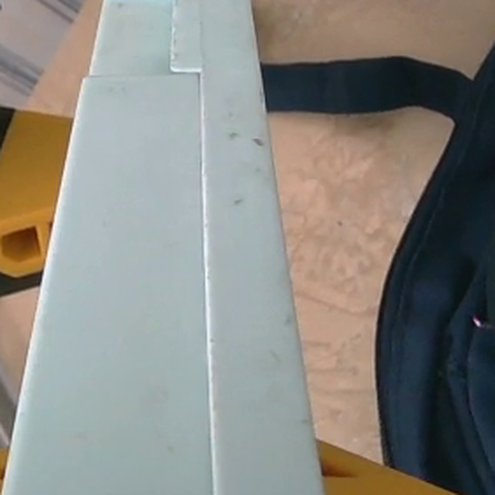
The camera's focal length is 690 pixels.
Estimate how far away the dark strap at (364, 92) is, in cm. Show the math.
Physical span: about 2.3 cm
Endpoints: (364, 112), (366, 59)
Apparent span = sqrt((366 - 364)^2 + (112 - 59)^2) = 53 px
Depth = focal length * physical span / apparent span = 690 * 2.3 / 53 = 29.9 cm
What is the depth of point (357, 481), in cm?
7.6
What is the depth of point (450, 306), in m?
0.20
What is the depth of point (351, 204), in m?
0.31
